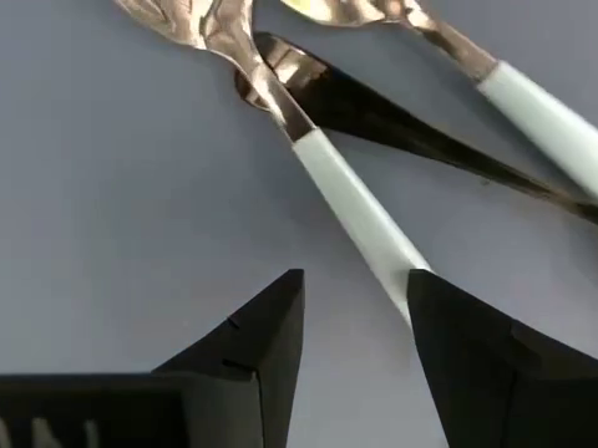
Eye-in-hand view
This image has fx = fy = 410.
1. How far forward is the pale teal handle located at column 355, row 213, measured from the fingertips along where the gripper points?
10 mm.
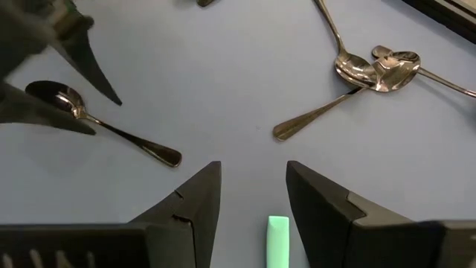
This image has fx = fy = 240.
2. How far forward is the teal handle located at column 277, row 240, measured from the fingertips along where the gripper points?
70 mm.
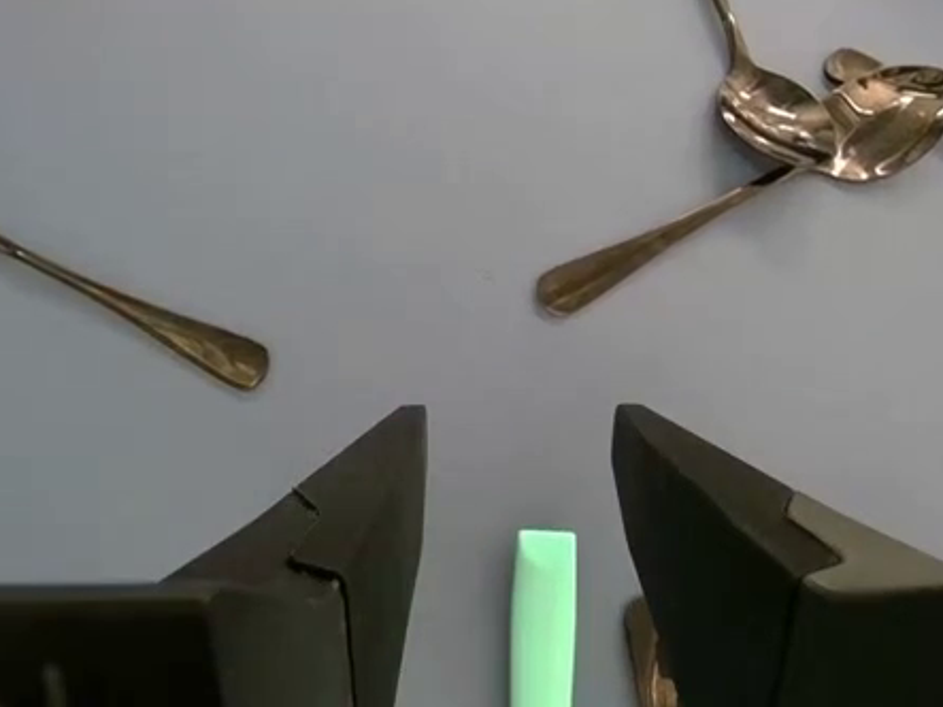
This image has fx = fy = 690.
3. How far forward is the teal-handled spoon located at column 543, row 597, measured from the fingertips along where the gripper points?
74 mm.
